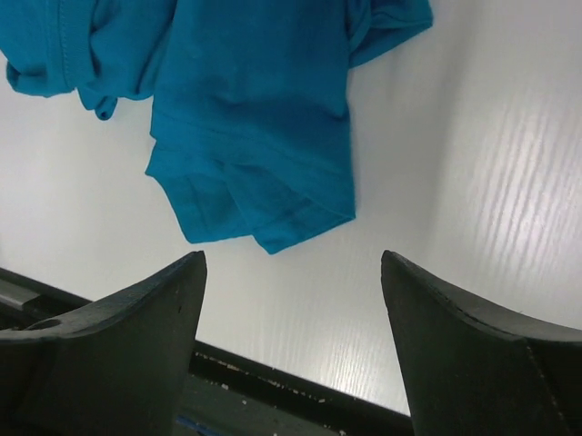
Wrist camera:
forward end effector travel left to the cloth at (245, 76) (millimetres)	99
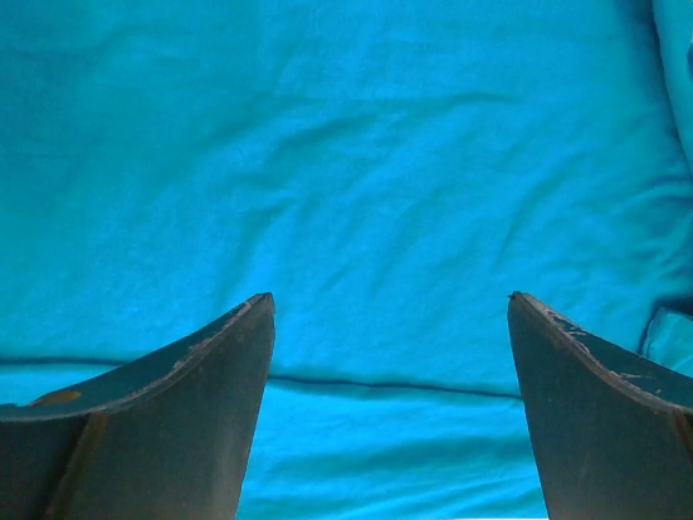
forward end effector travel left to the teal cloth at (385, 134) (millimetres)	91
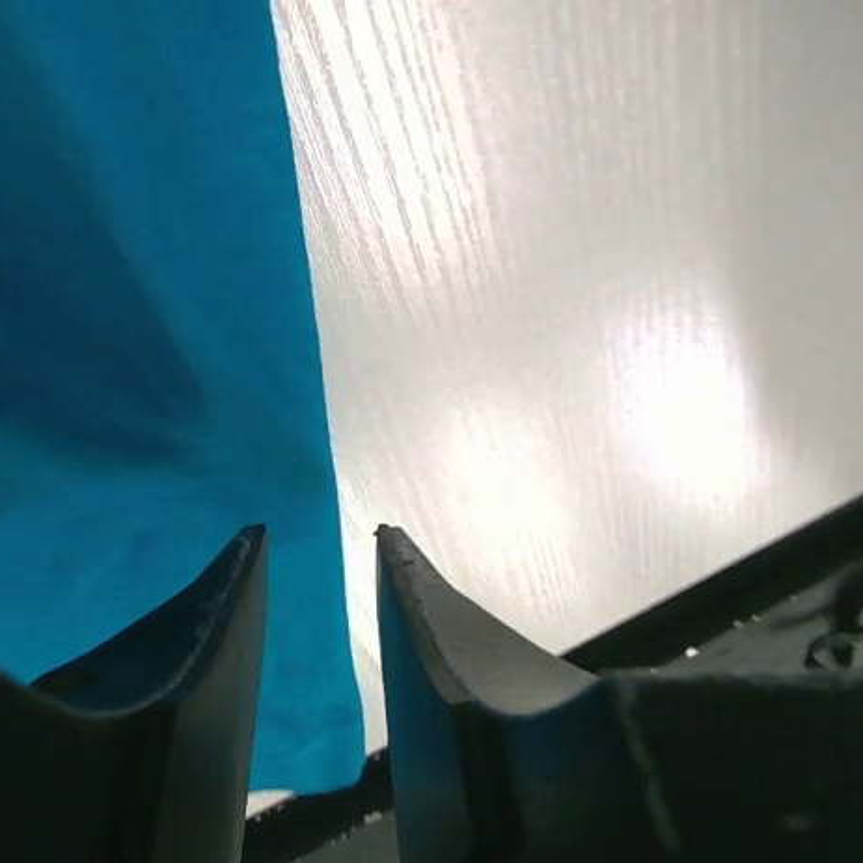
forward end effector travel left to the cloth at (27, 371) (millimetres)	18
